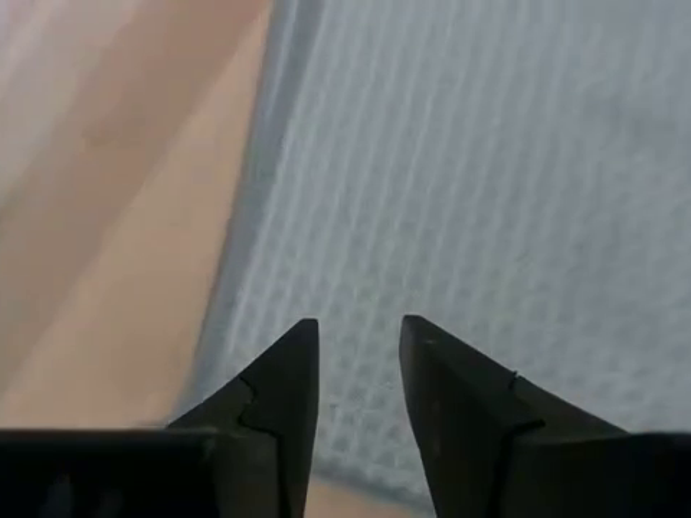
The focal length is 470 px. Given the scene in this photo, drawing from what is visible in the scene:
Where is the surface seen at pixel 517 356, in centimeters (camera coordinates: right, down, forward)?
(5.0, 2.9, 14.1)

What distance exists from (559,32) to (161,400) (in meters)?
0.179

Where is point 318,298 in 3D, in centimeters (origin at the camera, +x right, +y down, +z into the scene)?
(-0.9, 1.3, 15.3)

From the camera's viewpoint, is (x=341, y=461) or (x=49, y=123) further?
(x=49, y=123)

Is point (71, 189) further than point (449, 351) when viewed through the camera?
Yes

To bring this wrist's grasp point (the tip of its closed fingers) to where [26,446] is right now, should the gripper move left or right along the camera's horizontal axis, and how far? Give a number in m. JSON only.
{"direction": "left", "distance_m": 0.026}

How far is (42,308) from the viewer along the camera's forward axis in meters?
0.169

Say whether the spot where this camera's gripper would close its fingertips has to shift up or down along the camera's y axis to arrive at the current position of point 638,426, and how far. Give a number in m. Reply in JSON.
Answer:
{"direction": "down", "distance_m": 0.026}

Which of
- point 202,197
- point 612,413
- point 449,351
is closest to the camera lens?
point 449,351

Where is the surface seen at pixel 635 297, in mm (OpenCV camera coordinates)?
(82, 11, 138)

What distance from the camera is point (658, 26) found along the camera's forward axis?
148 millimetres

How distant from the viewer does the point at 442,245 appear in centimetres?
14.9

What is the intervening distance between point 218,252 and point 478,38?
0.370ft

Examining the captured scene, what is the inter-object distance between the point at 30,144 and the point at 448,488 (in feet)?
0.647

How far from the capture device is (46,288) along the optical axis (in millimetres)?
170

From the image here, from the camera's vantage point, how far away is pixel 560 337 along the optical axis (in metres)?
0.140

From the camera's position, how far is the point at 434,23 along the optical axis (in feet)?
0.524

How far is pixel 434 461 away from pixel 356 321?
69mm

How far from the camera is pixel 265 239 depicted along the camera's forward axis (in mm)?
159

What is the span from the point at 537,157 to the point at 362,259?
0.063 m

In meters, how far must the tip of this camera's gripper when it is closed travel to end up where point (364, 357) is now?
0.040

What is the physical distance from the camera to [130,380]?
0.160 m

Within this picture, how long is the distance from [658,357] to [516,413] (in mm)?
95

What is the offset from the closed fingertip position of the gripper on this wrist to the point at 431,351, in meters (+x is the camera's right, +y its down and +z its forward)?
(0.014, -0.003, -0.022)

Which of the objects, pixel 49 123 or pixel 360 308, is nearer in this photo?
pixel 360 308

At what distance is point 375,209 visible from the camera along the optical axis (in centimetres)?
15.4

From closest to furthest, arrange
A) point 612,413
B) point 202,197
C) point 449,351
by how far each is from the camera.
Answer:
1. point 449,351
2. point 612,413
3. point 202,197
